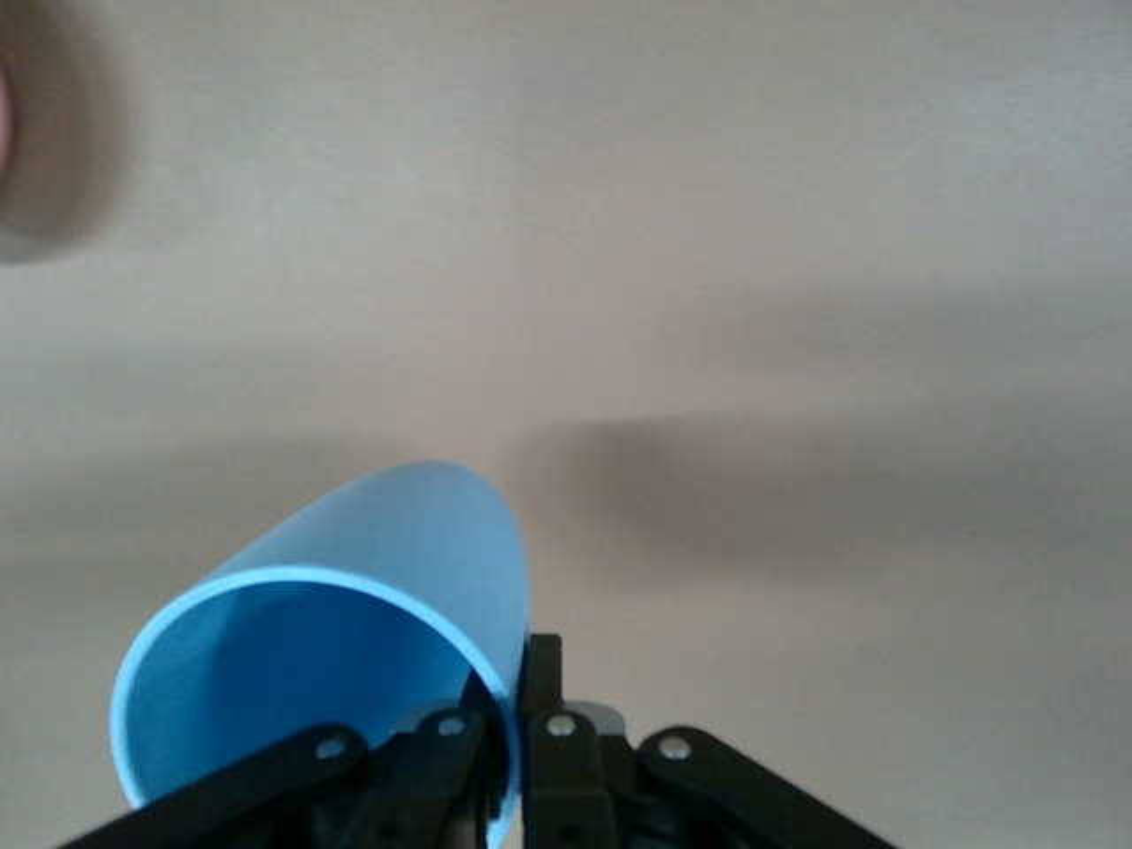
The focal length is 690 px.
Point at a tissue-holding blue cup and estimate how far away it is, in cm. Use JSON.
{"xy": [356, 618], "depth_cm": 22.0}
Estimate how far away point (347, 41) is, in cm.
28.6
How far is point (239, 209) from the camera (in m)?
0.309
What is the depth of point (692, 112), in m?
0.284
